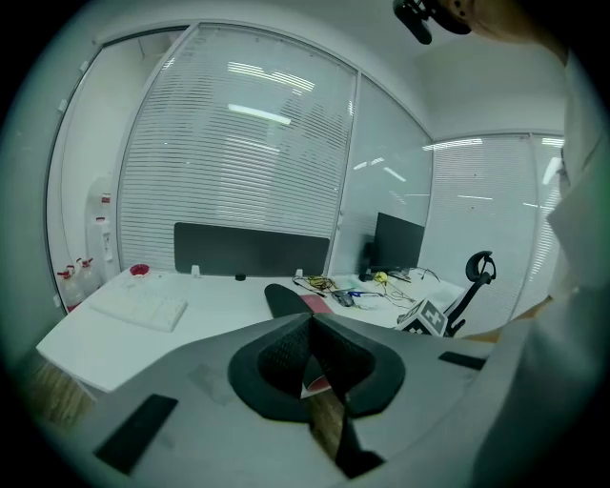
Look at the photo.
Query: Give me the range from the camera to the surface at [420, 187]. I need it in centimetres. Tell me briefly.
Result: Measured from the camera, the surface at [420, 187] is 119.8 cm away.
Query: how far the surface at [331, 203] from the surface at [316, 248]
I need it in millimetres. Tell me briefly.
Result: Straight-line distance, the surface at [331, 203] to the surface at [316, 248]: 285 mm.
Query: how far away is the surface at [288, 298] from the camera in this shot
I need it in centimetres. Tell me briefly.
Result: From where the picture was taken, the surface at [288, 298] is about 54.1 cm away.
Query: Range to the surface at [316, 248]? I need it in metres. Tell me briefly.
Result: The surface at [316, 248] is at a depth of 0.806 m.
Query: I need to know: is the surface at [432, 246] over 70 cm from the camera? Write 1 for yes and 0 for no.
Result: 1
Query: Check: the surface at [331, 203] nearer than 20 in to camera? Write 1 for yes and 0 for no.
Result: 0
